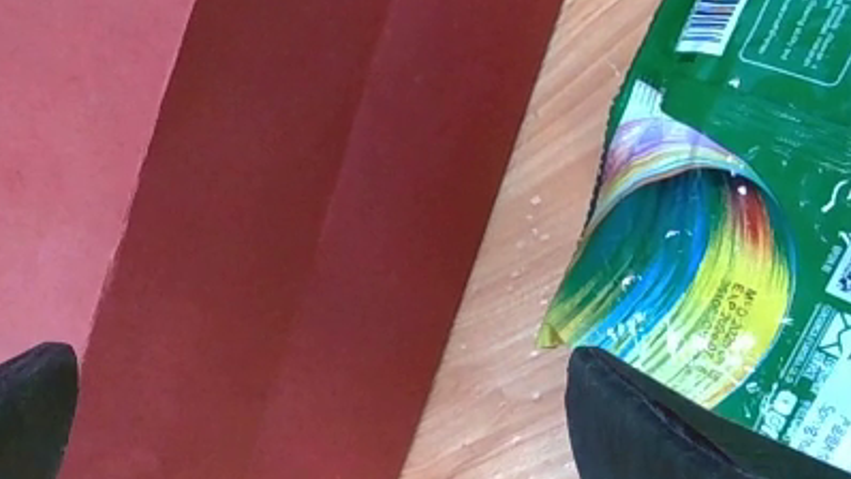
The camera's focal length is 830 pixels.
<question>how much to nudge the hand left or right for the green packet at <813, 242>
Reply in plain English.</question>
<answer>3.9 in right, roughly.</answer>
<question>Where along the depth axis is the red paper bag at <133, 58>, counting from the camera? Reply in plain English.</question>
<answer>Approximately 7.1 in.</answer>
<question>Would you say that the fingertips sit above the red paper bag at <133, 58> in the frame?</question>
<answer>No.</answer>
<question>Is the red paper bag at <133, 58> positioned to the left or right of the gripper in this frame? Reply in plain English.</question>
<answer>Should be left.</answer>
